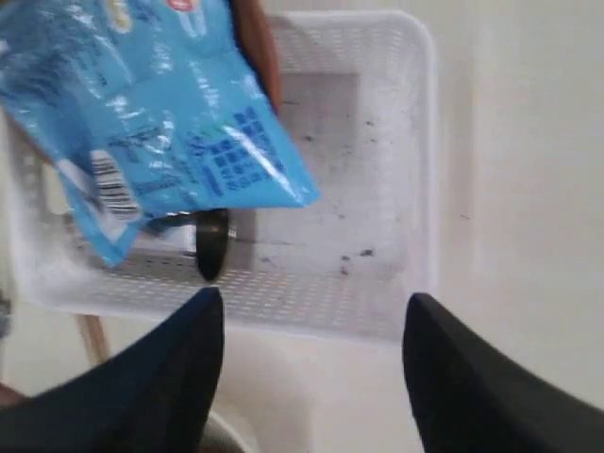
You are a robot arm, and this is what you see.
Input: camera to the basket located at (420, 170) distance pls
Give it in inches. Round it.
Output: 11 in, roughly.
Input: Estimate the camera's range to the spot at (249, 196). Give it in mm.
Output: Somewhere near 207 mm.
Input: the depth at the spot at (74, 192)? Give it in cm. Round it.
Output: The camera is 23 cm from the spot at (74, 192).
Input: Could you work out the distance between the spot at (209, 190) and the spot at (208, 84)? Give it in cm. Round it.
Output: The distance is about 5 cm.
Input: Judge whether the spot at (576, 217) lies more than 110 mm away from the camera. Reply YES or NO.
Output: YES
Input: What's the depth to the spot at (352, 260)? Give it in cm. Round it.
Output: Its depth is about 30 cm.
